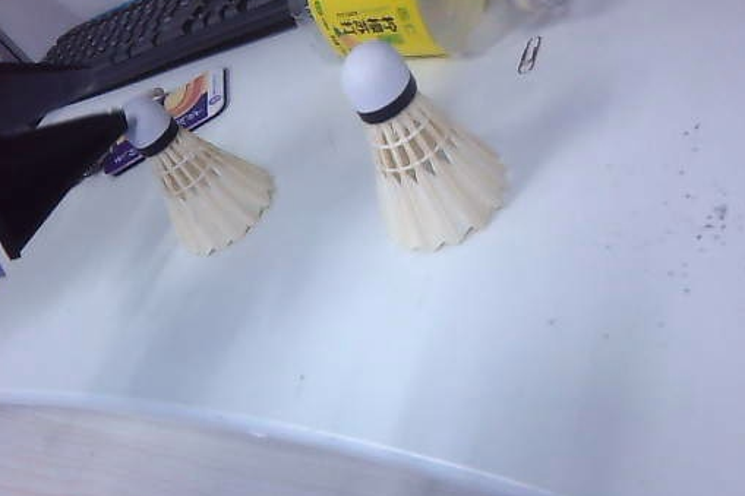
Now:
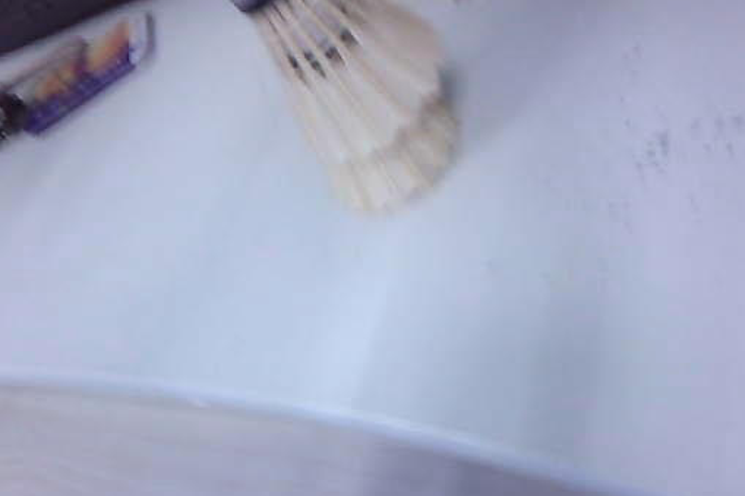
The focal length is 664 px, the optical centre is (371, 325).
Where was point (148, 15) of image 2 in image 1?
[226, 69]
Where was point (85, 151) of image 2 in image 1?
[161, 193]
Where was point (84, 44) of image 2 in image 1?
[163, 95]
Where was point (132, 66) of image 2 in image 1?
[210, 117]
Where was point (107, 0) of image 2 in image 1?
[188, 56]
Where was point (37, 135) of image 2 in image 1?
[116, 177]
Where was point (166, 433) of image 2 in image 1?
[221, 463]
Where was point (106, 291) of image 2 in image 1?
[177, 325]
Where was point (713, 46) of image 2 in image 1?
out of view
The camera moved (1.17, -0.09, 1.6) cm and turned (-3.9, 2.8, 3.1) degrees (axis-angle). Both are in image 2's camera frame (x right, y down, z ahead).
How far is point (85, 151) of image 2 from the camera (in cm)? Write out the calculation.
In image 1: (161, 193)
Lens distortion: small
Corrected for the turn = (161, 193) rotated by (3.9, -2.8, -3.1) degrees = (113, 156)
Shift in x = 113 - 85 = 28 px
Pixels from centre = 113 - 371 = -258 px
Depth = (focal length * move right - pixels from centre * move ahead) / shift = (664 * 1.17 - (-258) * 1.6) / 28 = (776.88 - (-412.8)) / 28 = 1189.68 / 28 = 42.5 cm
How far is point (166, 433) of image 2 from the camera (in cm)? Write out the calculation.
In image 1: (221, 463)
Lens distortion: small
Corrected for the turn = (221, 463) rotated by (3.9, -2.8, -3.1) degrees = (195, 427)
Shift in x = 195 - 166 = 29 px
Pixels from centre = 195 - 371 = -176 px
Depth = (focal length * move right - pixels from centre * move ahead) / shift = (664 * 1.17 - (-176) * 1.6) / 29 = (776.88 - (-281.6)) / 29 = 1058.48 / 29 = 36.5 cm
